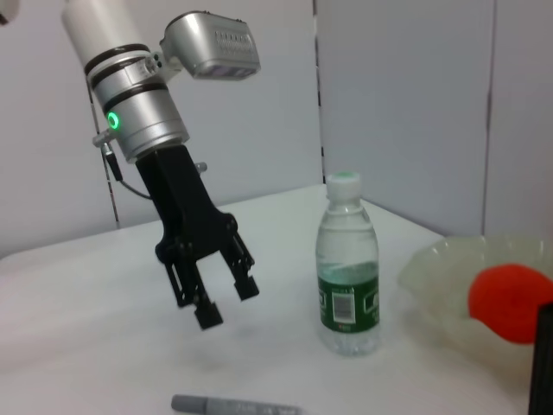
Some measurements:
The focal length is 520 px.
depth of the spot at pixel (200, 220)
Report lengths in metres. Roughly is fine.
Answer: Roughly 0.43 metres from the viewpoint.
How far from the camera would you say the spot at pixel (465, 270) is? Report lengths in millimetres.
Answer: Roughly 602 millimetres.
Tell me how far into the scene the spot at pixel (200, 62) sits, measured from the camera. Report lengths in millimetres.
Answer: 405 millimetres from the camera.
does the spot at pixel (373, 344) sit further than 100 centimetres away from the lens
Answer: no
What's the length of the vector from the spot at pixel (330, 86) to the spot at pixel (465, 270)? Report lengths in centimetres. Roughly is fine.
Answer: About 47 centimetres, straight-line.
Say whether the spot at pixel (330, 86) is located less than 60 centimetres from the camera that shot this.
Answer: no
